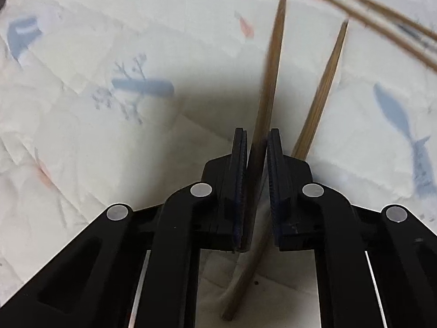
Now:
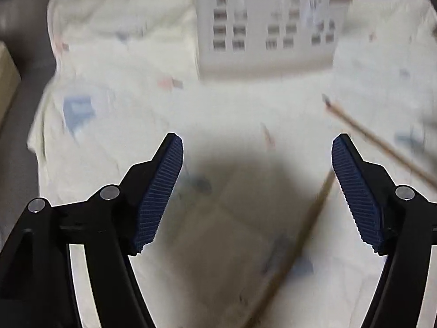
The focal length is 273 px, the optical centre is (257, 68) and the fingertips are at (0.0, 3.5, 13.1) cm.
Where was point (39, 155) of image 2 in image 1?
out of view
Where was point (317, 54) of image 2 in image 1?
out of view
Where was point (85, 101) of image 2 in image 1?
[31, 21]
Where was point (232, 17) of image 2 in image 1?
out of view
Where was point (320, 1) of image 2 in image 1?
out of view
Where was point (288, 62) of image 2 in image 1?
out of view
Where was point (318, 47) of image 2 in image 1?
out of view
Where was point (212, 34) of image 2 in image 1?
out of view
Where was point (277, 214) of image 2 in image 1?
[264, 116]
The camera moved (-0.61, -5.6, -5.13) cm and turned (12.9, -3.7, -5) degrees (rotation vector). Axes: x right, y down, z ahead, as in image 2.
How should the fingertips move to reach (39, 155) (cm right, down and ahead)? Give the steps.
In image 1: out of view, so can't triangulate
Estimated depth ≈ 20.3 cm
Right of the camera ≈ -22.4 cm
Down from the camera ≈ 9.0 cm
Offset = (right, down, depth) − fingertips = (-22.4, 9.0, 20.3) − (0.0, 3.5, 13.1) = (-22.4, 5.5, 7.2) cm
Between the fingers? no
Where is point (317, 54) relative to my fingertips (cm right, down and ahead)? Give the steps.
In image 1: out of view, so can't triangulate
Estimated depth ≈ 35.8 cm
Right of the camera = (x − centre x) × depth ÷ focal length = (317 − 257) × 35.8 ÷ 273 = 7.9 cm
Down from the camera = (y − centre y) × depth ÷ focal length = (54 − 68) × 35.8 ÷ 273 = -1.8 cm
Offset = (right, down, depth) − fingertips = (7.9, -1.8, 35.8) − (0.0, 3.5, 13.1) = (7.9, -5.3, 22.7) cm
Between the fingers? no
